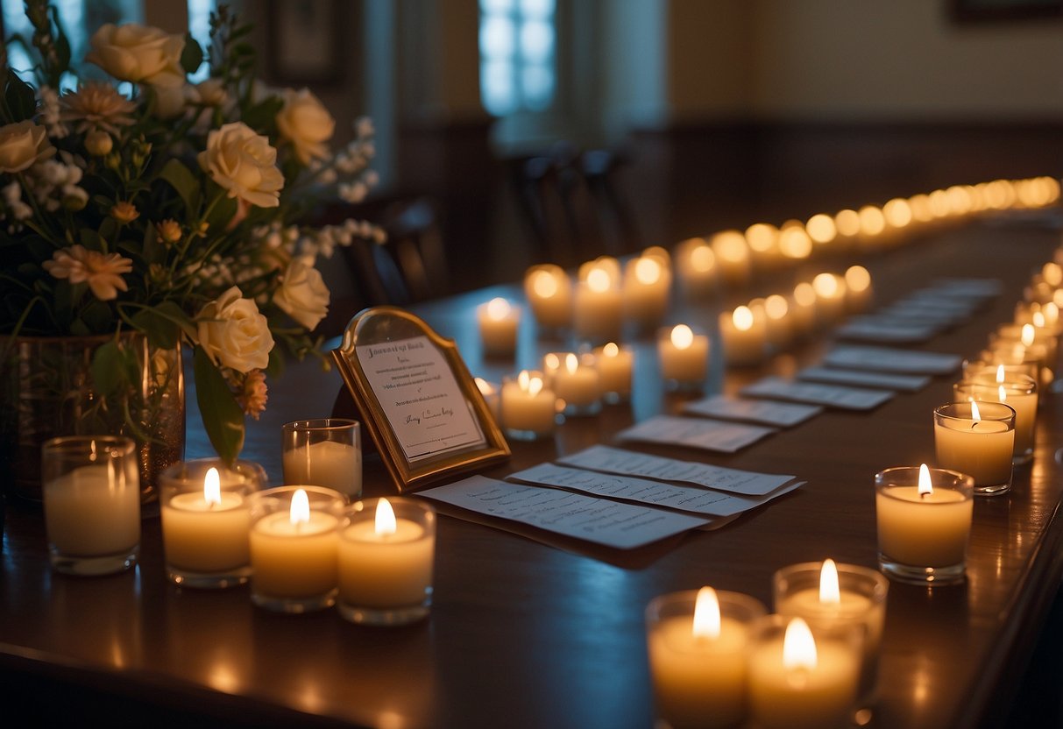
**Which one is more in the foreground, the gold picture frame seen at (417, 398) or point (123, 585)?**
point (123, 585)

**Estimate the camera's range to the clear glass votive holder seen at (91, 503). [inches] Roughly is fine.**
about 44 inches

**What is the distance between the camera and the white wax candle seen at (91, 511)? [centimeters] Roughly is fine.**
about 111 centimeters

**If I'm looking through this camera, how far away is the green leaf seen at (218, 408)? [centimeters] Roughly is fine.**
about 118 centimeters

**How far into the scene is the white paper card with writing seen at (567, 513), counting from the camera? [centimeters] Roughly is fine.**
about 123 centimeters

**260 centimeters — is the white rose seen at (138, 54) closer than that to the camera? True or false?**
true

